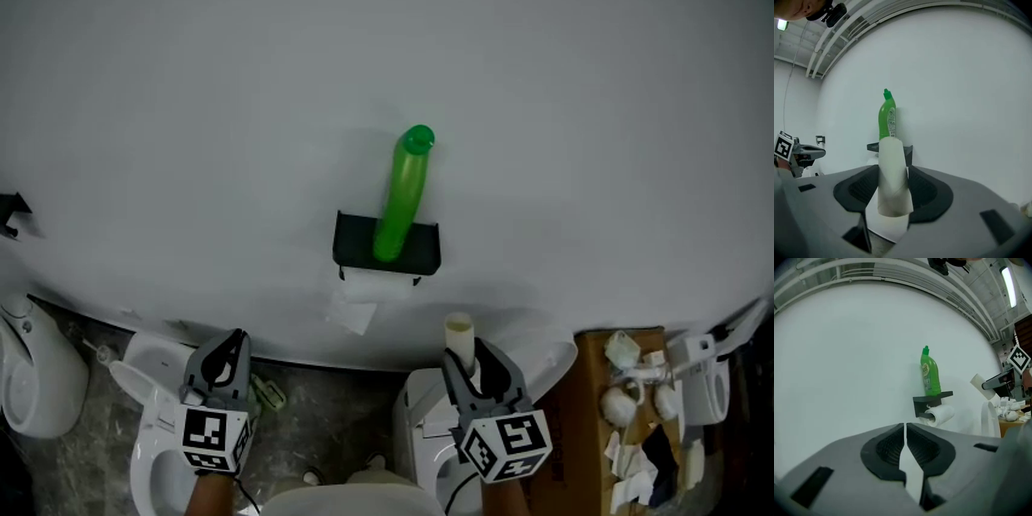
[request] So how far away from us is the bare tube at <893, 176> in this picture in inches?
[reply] 3.8 inches
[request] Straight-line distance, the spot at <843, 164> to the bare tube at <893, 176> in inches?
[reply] 27.1 inches
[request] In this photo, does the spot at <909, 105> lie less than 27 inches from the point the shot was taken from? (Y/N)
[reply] Y
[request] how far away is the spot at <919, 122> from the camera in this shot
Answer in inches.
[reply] 11.9 inches
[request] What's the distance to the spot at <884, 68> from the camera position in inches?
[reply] 14.7 inches
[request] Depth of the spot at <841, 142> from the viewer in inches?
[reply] 20.2 inches
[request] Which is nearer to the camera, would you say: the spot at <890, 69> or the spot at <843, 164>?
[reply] the spot at <890, 69>
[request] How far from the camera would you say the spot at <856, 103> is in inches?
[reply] 17.7 inches
